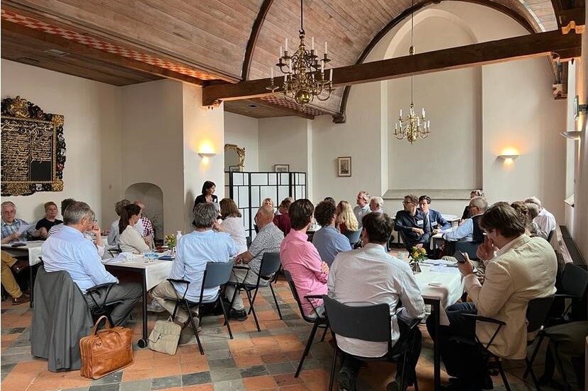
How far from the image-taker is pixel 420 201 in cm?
686

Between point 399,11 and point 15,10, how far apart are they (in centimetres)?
784

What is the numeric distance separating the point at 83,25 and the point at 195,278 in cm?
313

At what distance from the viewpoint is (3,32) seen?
519 cm

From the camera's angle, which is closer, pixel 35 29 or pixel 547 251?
pixel 547 251

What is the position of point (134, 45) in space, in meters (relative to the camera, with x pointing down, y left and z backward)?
(-1.86, 1.97, -5.58)

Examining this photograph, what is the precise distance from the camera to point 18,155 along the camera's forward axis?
22.0 feet

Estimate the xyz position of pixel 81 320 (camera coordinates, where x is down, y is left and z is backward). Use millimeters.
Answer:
(970, 1646, -3490)

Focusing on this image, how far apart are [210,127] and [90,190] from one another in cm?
236

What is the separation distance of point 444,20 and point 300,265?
322 inches

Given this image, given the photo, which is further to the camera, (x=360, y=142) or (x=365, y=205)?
(x=360, y=142)

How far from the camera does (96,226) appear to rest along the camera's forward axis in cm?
416

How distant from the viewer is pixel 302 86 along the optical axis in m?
4.93

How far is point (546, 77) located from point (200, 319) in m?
7.96

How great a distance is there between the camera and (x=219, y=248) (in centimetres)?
400

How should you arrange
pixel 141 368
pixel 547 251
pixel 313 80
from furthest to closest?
1. pixel 313 80
2. pixel 141 368
3. pixel 547 251

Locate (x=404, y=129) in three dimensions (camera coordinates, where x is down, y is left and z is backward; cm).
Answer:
(-147, -247, -1001)

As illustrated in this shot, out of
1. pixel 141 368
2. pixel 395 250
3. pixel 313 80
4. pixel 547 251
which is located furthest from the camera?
pixel 395 250

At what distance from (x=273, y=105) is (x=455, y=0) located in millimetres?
4357

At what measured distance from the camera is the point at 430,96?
33.3 ft

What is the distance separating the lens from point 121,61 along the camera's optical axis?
6.26 metres

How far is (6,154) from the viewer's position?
21.3 ft

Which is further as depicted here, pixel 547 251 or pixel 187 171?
pixel 187 171
